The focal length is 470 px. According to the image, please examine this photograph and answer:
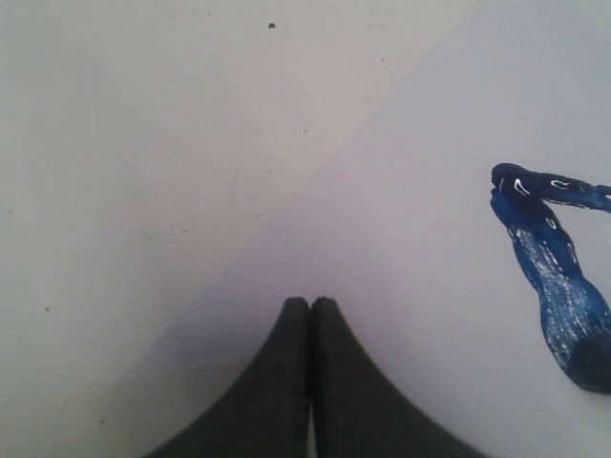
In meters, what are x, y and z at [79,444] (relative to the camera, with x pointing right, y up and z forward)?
(-0.050, -0.053, 0.106)

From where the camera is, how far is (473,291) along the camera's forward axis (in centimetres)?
16.6

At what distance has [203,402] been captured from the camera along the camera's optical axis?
118mm

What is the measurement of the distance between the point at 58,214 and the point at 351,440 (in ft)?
0.332

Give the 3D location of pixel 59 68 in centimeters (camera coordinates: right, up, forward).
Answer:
(-7.6, 4.4, 14.8)

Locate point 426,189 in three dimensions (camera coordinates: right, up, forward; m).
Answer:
(0.047, 0.007, 0.180)

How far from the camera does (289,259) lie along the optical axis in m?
0.146

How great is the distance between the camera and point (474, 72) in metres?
0.223

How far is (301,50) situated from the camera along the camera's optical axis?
19.1cm

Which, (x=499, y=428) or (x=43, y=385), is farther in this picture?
(x=499, y=428)

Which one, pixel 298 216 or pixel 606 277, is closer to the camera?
pixel 298 216

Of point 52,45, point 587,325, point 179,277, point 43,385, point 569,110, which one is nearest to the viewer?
point 43,385

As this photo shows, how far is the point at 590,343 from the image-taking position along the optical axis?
0.173 metres

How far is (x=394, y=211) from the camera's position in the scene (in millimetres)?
170

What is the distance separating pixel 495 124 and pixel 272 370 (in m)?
0.170

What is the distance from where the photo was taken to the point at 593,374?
16.6 cm

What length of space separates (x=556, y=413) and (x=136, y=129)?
16.2cm

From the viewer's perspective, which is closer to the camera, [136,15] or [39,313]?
[39,313]

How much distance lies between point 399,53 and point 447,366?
134 millimetres

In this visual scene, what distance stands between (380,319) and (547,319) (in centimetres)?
6.8

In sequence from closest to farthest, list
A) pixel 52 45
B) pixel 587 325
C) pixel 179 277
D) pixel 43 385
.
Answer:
1. pixel 43 385
2. pixel 179 277
3. pixel 52 45
4. pixel 587 325

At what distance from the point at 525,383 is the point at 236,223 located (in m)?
0.108

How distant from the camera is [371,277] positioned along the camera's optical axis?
0.154 m
